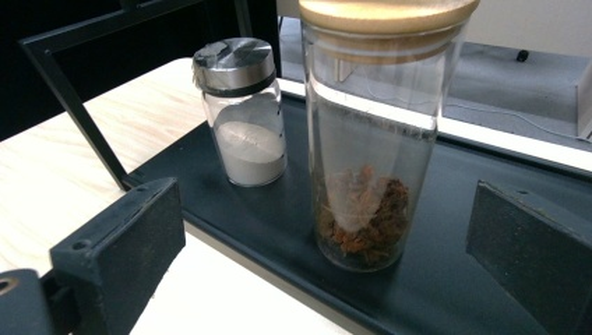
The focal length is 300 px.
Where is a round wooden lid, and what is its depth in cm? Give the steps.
Position in the image: (356, 17)
Edges: (302, 17), (468, 17)
Span in pixels = 468 - 302 = 166 px
True span ≈ 5.7 cm
Depth = focal length * true span / span in pixels = 300 * 5.7 / 166 = 10.3 cm
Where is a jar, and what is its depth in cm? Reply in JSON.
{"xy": [235, 80], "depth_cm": 19.6}
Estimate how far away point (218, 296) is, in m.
0.201
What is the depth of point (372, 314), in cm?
17.9
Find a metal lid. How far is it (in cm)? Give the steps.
Position in the image: (233, 62)
Edges: (193, 67), (274, 67)
Span in pixels = 274 - 193 = 81 px
True span ≈ 5.3 cm
Depth = focal length * true span / span in pixels = 300 * 5.3 / 81 = 19.6 cm
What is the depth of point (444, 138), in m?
0.287
